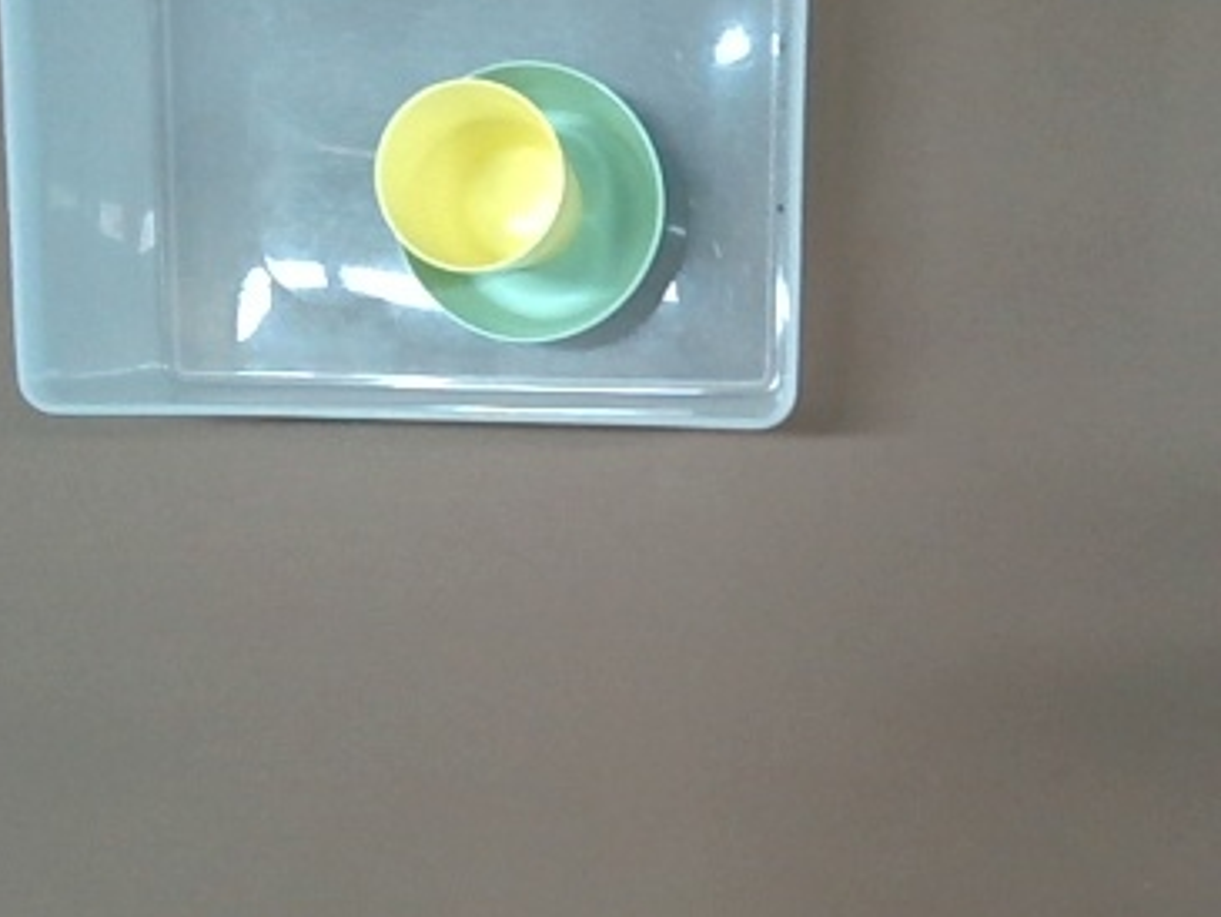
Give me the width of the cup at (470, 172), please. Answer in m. Around 0.078 meters
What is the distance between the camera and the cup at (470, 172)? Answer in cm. Around 54.5 centimeters
